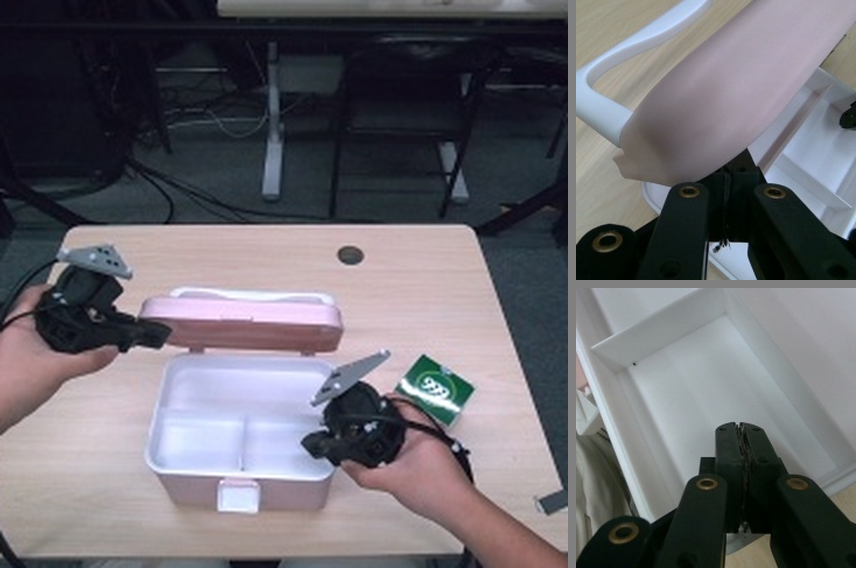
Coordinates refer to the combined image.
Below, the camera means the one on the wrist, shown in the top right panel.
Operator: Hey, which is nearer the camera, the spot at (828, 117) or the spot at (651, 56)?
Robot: The spot at (828, 117)
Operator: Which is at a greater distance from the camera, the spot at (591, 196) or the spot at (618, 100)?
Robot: The spot at (618, 100)
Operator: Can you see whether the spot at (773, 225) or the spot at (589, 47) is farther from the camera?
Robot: The spot at (589, 47)
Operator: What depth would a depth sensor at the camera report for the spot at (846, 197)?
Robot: Approximately 24.1cm
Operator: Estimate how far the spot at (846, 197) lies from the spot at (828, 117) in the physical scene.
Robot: Approximately 8.7cm
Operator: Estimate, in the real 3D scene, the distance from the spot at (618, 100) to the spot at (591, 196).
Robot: Approximately 14.0cm
